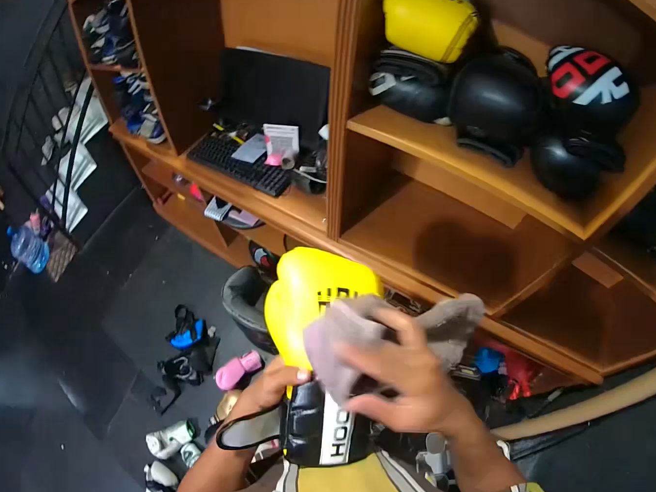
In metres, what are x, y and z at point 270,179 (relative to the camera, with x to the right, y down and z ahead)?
(-0.183, -0.209, 0.924)

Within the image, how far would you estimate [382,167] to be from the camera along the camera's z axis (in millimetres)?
953

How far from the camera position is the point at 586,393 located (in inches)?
26.51

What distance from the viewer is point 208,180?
99.1 centimetres

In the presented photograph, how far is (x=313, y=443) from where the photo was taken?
313 mm

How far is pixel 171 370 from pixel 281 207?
3.752ft

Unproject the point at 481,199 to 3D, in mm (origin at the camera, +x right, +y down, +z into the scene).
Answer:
(496, -156, 881)

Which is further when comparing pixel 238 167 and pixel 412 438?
pixel 238 167

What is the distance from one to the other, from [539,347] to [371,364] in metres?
0.70

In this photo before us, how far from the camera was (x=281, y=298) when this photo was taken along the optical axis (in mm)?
354

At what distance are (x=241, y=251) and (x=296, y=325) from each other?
135.9 centimetres

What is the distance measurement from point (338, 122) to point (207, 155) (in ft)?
2.21

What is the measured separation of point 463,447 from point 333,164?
52.9 centimetres

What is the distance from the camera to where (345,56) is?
0.40 metres

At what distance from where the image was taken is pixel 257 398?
1.113ft

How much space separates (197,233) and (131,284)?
0.60 metres

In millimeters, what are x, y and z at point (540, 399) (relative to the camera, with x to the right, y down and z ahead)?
(822, 615, 852)

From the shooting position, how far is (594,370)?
606mm

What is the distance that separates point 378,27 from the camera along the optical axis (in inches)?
15.16
